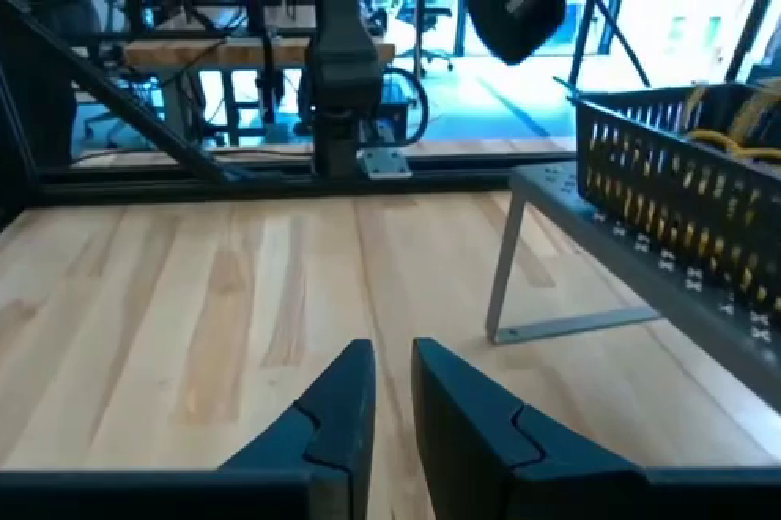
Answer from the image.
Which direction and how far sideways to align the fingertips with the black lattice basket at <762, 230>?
Right: 138 mm.

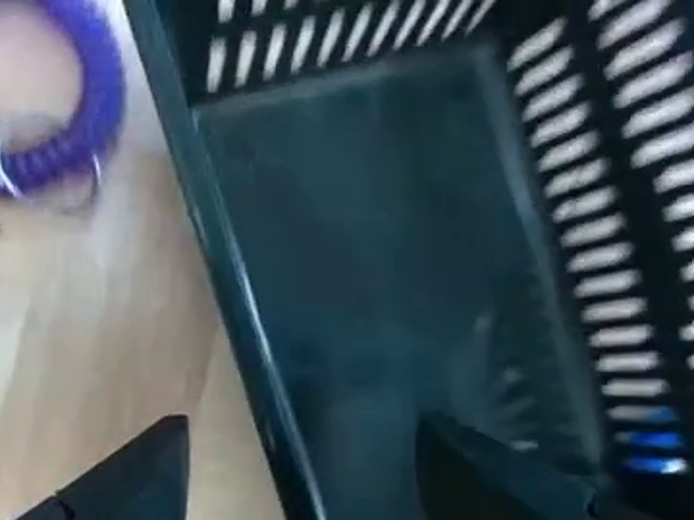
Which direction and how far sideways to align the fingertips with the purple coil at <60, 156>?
Left: 55 mm.

